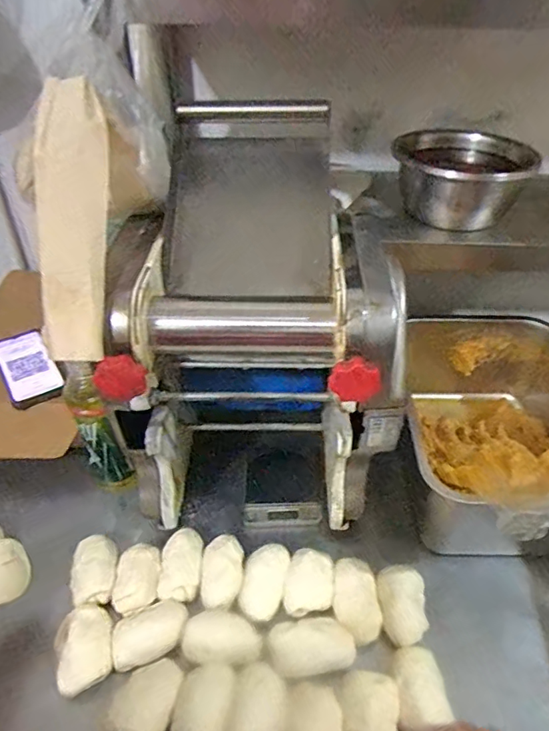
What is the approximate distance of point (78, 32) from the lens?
554mm

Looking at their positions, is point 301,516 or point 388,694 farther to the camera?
point 301,516

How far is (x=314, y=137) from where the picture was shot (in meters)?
0.660

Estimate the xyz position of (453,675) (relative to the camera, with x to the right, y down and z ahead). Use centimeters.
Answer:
(20.3, 35.1, 58.5)

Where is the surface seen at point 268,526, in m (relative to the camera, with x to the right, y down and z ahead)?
(-0.008, 0.217, 0.711)

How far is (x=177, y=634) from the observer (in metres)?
0.581

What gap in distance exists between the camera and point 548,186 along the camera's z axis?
2.704ft

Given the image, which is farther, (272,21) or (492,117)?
(492,117)

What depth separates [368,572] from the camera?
0.627 metres

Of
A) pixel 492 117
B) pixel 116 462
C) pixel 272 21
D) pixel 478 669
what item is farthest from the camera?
pixel 492 117

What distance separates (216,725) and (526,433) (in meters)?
0.582

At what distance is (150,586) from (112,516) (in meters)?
0.137

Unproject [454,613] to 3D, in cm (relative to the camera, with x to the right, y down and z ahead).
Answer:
(21.4, 29.5, 61.6)

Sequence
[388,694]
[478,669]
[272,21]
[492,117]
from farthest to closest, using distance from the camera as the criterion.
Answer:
[492,117]
[272,21]
[478,669]
[388,694]

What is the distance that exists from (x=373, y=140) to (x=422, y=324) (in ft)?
1.101

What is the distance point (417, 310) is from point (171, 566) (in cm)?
49.1

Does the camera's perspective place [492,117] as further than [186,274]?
Yes

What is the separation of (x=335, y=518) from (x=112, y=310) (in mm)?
380

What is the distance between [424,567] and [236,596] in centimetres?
23.7

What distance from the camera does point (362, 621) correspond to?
1.912ft

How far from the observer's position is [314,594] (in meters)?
0.606

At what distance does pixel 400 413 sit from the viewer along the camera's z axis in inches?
21.02

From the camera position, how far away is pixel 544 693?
0.542m
